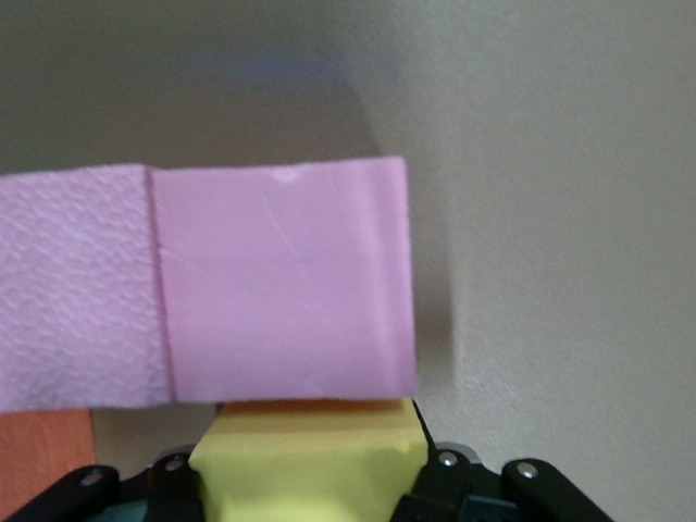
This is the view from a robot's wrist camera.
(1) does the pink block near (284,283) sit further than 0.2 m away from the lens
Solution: No.
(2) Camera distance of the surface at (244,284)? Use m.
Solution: 0.104 m.
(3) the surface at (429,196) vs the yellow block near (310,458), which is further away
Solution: The surface at (429,196).
